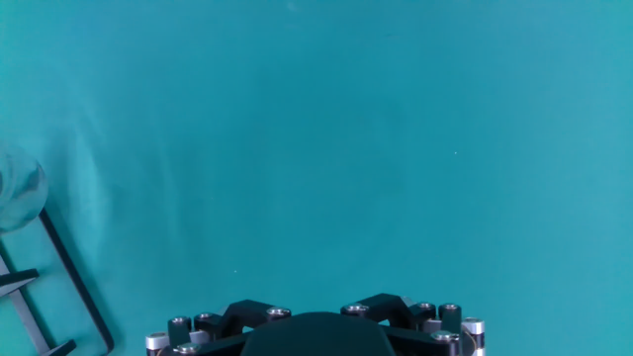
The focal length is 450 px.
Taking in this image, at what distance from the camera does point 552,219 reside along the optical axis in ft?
1.48

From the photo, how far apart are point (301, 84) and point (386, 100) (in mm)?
86

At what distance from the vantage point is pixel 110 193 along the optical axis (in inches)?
17.25

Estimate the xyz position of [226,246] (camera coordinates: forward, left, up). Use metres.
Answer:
(0.441, 0.092, -0.062)

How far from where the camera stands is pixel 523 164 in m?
0.45

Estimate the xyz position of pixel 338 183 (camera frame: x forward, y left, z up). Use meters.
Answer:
(0.444, -0.018, 0.001)

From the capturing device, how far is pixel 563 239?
45.1 centimetres

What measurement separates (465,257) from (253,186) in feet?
0.73

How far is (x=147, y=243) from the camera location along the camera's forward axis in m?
0.44

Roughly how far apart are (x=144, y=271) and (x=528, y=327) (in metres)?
0.39

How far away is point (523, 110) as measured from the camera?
0.45m

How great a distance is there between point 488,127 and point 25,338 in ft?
1.64

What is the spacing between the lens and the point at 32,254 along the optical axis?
433mm

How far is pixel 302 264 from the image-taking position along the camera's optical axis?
44.4 centimetres

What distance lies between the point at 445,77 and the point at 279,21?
174 mm

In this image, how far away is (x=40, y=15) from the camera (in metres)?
0.44

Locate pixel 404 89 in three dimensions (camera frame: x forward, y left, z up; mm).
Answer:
(445, -83, 94)

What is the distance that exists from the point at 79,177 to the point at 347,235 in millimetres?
268
